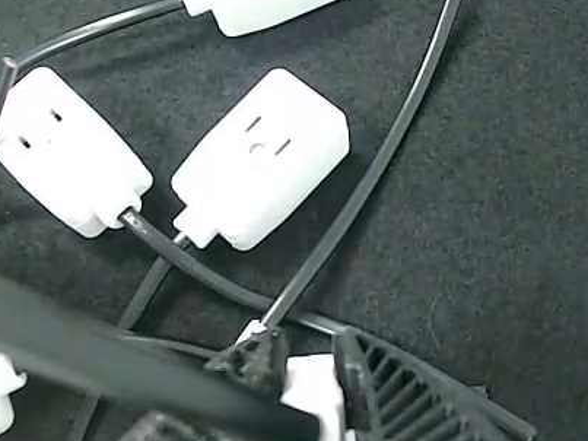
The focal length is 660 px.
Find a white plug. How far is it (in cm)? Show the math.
Position in the image: (60, 149)
Endpoints: (30, 194), (104, 119)
Span in pixels = sqrt((104 - 30)**2 + (194 - 119)**2) = 105 px
Physical span ~ 3.1 cm
Depth = focal length * physical span / span in pixels = 660 * 3.1 / 105 = 19.5 cm
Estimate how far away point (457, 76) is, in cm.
21.5
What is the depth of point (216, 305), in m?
0.197
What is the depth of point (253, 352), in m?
0.121
